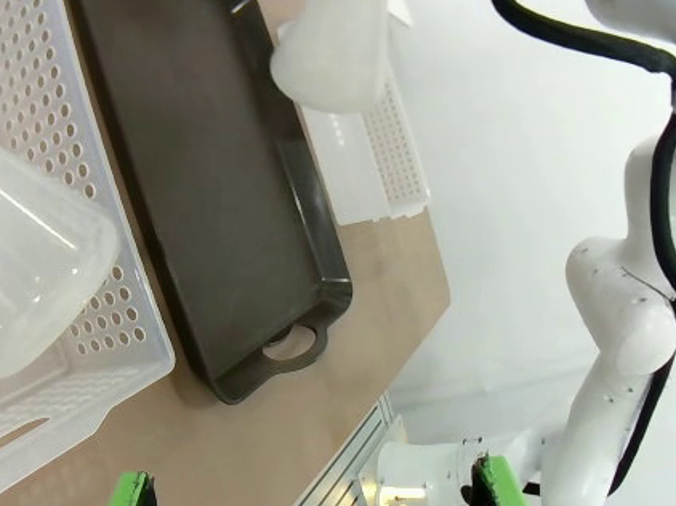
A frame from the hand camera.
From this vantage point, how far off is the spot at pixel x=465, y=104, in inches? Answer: 62.0 inches
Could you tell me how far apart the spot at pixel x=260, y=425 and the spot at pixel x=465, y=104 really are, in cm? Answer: 129.9 centimeters
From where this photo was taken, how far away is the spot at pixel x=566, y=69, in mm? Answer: 1454 millimeters
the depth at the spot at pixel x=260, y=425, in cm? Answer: 48.5 centimeters
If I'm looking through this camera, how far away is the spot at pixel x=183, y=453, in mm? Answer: 392 millimeters
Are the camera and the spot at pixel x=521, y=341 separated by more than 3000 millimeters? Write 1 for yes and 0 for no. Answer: 0
